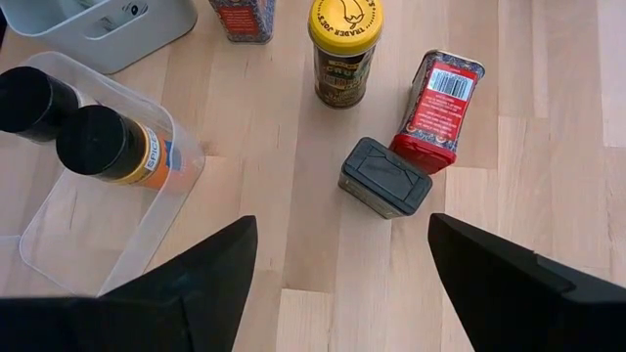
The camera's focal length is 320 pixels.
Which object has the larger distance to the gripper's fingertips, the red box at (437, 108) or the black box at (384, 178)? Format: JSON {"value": "red box"}
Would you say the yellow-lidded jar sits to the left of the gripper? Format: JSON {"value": false}
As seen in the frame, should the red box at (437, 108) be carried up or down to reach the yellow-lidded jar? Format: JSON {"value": "up"}
